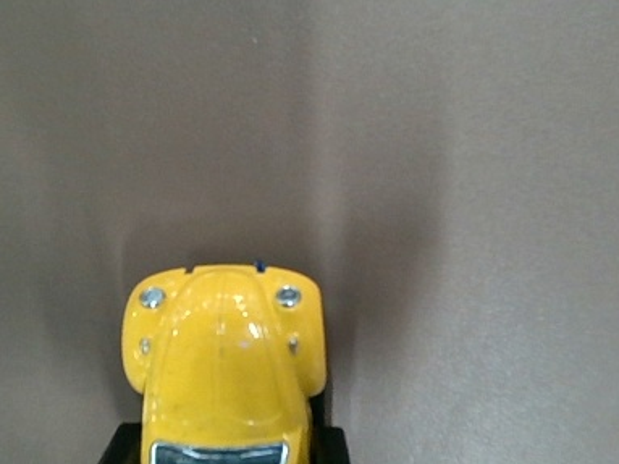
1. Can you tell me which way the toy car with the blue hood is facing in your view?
The toy car's hood is yellow, not blue, and its front points toward the top of the view.
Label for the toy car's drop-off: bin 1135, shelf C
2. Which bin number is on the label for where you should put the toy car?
Bin 1135
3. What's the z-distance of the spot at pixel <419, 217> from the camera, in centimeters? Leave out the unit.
14.6
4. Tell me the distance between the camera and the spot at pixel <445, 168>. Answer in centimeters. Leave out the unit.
14.4
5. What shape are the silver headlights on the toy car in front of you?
Roughly round
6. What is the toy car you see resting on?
The toy car is on a plain greyish-brown surface.
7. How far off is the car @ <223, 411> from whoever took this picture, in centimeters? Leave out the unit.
13.1
